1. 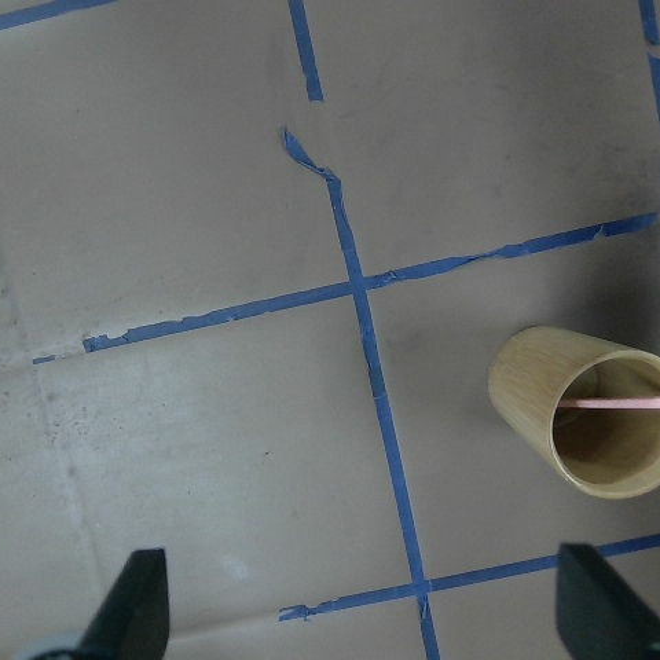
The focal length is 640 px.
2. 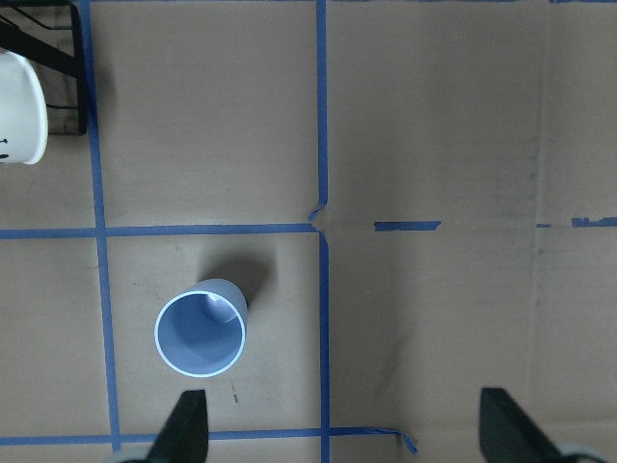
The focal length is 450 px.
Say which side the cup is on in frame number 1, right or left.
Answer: Right.
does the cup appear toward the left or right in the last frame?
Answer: Left.
